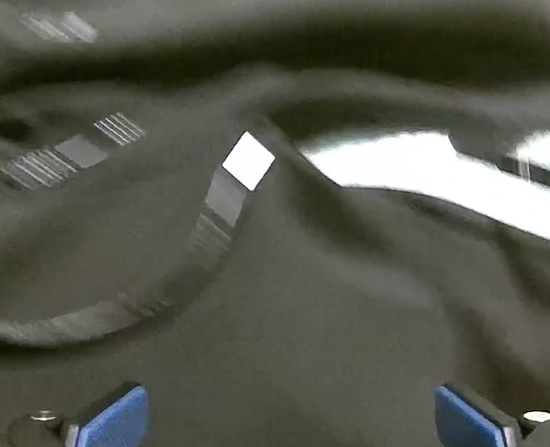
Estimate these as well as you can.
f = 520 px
> depth from camera for point (234, 114)
25.9 centimetres
> From the camera, how far is point (515, 113)?
35.8 centimetres
> Looking at this photo, what's the depth of point (276, 38)?
29.8 centimetres
> How far away does point (44, 79) sit from the point where this was shot?
26.1 centimetres
